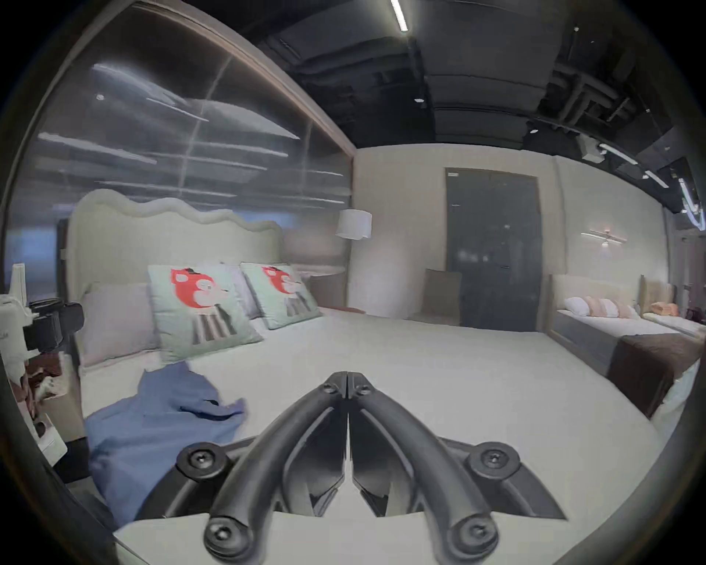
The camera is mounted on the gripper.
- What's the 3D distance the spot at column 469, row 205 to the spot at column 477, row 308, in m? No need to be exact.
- roughly 1.39 metres
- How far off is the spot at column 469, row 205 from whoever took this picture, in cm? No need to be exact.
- 243 centimetres from the camera.
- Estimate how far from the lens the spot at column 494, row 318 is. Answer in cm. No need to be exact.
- 239 centimetres from the camera.
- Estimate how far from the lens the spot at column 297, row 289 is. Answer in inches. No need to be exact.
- Close to 47 inches.
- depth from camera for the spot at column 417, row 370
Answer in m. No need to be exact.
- 0.63 metres.
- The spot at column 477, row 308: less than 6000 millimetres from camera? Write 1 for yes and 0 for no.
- 1
